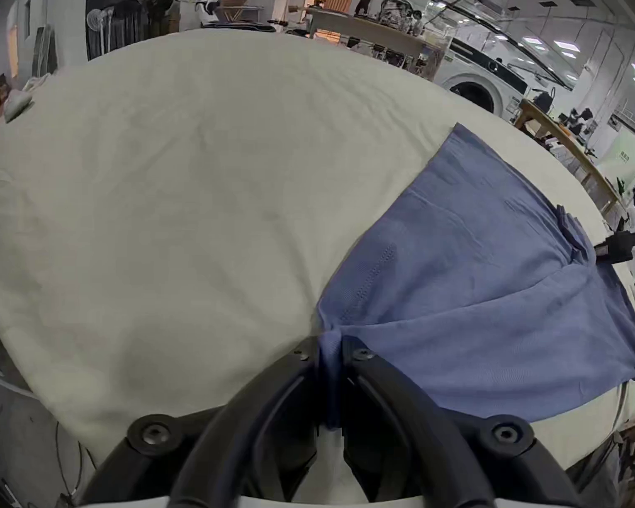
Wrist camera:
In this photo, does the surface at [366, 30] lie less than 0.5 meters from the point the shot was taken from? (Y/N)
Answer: N
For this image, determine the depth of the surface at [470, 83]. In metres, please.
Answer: 0.977 meters
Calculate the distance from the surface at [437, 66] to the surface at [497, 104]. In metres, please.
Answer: 0.467 meters
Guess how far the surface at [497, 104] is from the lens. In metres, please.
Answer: 0.990 meters
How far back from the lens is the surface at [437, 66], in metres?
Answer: 0.977 meters
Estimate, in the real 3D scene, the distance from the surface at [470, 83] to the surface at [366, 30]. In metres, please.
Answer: 0.730 meters
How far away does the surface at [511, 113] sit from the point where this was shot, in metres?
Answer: 0.986 meters
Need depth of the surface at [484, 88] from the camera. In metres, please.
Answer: 0.957 meters
